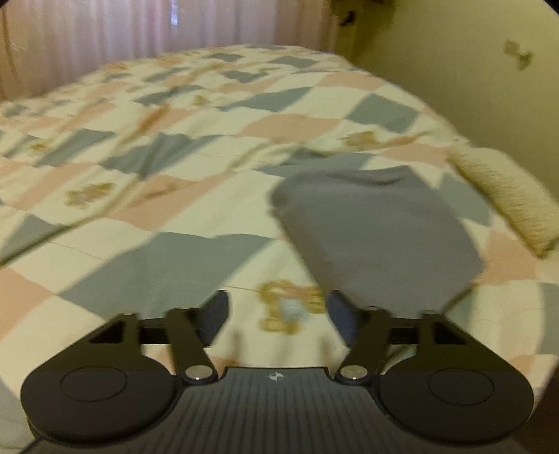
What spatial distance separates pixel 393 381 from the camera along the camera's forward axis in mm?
51

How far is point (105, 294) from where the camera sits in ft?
0.618

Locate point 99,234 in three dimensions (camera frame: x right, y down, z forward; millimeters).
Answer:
(-210, -2, 253)

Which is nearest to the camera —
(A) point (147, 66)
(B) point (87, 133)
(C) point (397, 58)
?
(B) point (87, 133)

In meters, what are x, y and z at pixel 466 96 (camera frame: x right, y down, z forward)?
(1.093, -0.818, 1.072)

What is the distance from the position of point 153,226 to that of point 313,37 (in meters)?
1.900

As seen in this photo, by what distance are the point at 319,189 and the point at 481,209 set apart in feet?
1.070

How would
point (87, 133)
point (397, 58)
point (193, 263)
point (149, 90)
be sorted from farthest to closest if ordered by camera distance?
point (397, 58) → point (149, 90) → point (87, 133) → point (193, 263)

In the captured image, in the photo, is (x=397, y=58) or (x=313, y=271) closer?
(x=313, y=271)

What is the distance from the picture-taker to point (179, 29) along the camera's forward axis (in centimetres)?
115.8

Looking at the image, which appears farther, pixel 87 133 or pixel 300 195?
pixel 87 133

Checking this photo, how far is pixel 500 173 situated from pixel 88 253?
0.644m

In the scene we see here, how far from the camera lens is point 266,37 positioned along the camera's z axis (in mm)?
1391

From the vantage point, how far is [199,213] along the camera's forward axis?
11.08 inches

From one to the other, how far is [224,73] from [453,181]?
0.691 metres

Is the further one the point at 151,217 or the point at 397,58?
the point at 397,58

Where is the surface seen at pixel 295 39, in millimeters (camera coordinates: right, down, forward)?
(113, -1408, 1484)

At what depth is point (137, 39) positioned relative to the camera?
3.592 feet

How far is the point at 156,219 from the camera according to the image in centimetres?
27.9

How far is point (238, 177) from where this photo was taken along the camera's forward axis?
1.096 feet

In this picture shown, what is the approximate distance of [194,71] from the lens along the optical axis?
0.657 m

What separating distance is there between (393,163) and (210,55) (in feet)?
2.828

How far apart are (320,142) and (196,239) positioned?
291 millimetres
